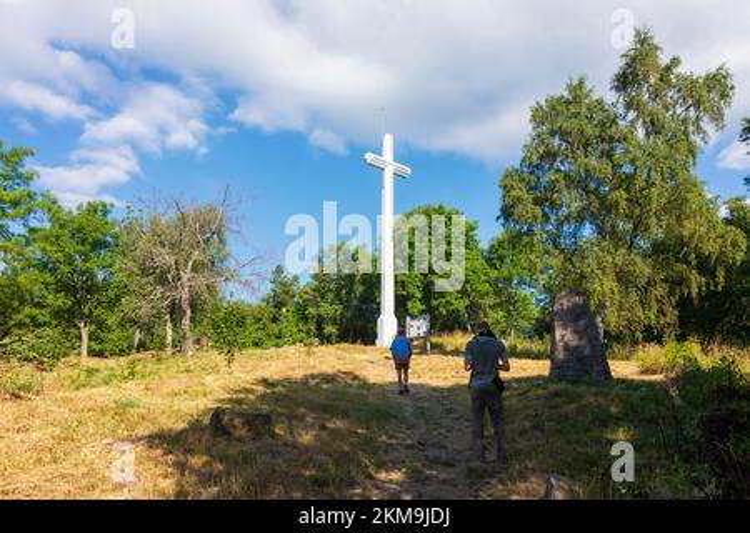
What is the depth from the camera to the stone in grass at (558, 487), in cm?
588.3
